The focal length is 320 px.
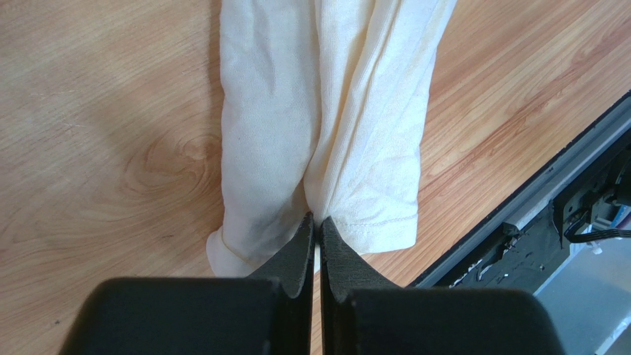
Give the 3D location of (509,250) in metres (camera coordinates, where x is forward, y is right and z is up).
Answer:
(0.284, 0.170, -0.062)

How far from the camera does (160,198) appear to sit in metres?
0.129

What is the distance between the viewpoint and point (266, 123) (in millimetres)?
128

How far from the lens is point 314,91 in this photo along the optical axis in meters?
0.130

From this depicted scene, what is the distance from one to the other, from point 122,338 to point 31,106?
108 millimetres

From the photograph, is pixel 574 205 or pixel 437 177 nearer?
pixel 437 177

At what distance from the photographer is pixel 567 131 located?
269 mm

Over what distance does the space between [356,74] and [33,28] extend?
0.106m

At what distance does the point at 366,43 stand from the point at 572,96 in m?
0.224

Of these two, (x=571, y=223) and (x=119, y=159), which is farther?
(x=571, y=223)

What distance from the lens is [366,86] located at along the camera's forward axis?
0.435ft

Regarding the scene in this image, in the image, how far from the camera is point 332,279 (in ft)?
0.253

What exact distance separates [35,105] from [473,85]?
0.685 feet

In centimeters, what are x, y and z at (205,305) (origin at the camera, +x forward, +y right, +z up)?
(3.2, -1.2, -1.3)

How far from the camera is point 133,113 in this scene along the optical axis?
0.374ft

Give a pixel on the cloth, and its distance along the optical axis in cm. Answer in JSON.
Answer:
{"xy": [326, 125], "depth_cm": 13.3}

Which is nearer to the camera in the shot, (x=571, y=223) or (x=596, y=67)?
(x=596, y=67)

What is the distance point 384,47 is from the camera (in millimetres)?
130
